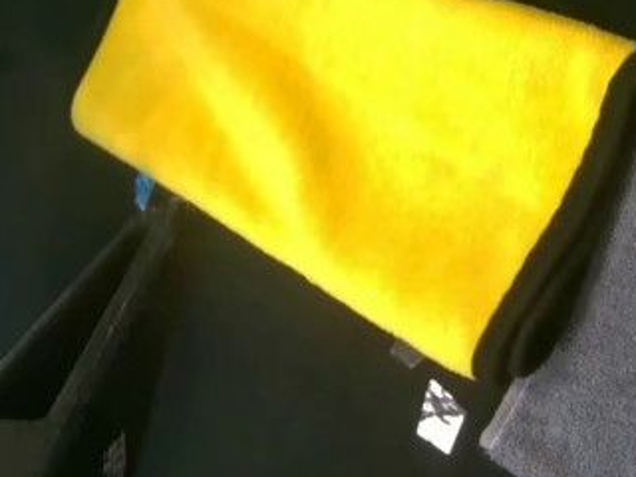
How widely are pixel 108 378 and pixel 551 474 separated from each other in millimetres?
200

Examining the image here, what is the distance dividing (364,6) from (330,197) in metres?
0.08

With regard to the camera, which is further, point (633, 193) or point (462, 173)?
point (462, 173)

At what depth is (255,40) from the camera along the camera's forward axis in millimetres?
309

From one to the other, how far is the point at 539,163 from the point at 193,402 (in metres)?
0.25

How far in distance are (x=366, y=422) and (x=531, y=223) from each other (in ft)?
0.43

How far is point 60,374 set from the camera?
0.09 meters

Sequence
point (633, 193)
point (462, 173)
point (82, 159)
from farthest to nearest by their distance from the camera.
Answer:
1. point (82, 159)
2. point (462, 173)
3. point (633, 193)

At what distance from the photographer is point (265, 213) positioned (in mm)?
312

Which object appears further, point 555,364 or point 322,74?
point 322,74

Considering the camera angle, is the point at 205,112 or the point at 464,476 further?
the point at 205,112

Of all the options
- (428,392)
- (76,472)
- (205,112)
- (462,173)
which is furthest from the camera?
(205,112)

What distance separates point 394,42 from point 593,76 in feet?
0.28

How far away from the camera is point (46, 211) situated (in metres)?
0.47

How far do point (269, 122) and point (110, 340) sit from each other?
222 mm

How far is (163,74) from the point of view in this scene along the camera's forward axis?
354 mm

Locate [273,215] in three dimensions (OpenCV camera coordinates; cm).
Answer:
(-2.0, -1.1, 30.9)

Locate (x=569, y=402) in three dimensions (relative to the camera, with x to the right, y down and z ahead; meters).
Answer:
(0.095, 0.062, 0.234)

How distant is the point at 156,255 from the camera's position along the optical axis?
0.355ft

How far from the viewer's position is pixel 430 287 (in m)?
0.25

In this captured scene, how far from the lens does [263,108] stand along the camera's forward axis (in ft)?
1.00

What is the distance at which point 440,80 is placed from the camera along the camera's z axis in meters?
0.25

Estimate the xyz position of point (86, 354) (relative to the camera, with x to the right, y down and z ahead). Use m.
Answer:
(-0.031, 0.016, 0.090)
